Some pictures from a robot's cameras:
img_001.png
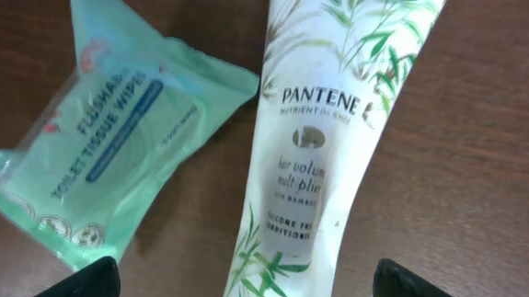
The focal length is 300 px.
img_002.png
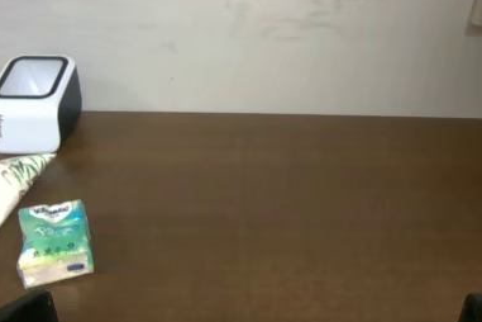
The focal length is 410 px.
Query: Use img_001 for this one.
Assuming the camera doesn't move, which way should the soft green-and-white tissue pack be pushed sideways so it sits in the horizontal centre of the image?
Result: right
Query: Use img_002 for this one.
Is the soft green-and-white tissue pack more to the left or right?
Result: left
